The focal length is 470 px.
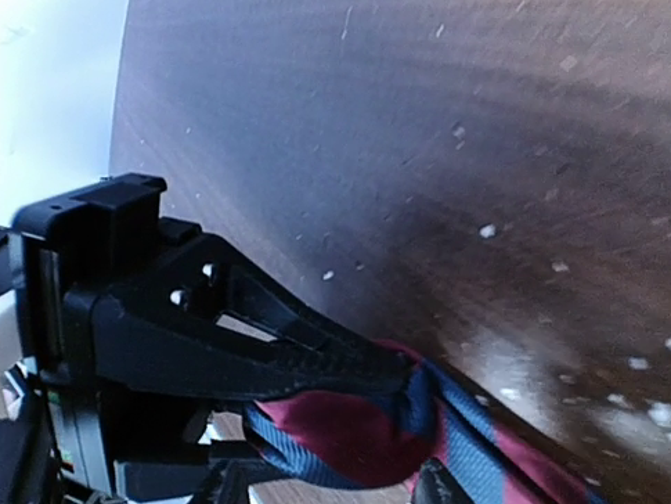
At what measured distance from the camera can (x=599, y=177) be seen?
89 millimetres

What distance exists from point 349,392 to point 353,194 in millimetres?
68

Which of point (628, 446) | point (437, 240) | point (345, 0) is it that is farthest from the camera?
point (345, 0)

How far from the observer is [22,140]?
0.546 m

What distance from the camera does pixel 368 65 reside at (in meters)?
0.147

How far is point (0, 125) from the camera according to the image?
0.519 m

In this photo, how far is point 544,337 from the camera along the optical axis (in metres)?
0.102

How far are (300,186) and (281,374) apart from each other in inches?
3.64

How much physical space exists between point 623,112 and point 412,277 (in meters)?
0.076

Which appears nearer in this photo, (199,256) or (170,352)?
(170,352)

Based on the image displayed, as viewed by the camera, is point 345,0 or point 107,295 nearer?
point 107,295

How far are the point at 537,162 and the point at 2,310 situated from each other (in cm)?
14.5

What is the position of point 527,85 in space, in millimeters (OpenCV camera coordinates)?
(46, -39, 101)

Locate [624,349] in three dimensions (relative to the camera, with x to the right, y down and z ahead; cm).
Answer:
(6.1, 2.1, 8.6)

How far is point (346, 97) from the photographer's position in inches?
6.18

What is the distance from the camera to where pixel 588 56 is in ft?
0.284

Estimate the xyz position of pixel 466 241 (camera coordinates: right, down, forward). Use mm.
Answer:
(35, -3, 120)

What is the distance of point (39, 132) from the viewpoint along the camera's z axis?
0.552 metres

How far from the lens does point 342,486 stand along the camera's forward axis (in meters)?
0.119

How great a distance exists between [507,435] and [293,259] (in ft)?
0.367

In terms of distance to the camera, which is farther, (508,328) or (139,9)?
(139,9)

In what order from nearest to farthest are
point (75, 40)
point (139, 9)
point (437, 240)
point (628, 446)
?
1. point (628, 446)
2. point (437, 240)
3. point (139, 9)
4. point (75, 40)

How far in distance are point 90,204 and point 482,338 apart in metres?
0.112
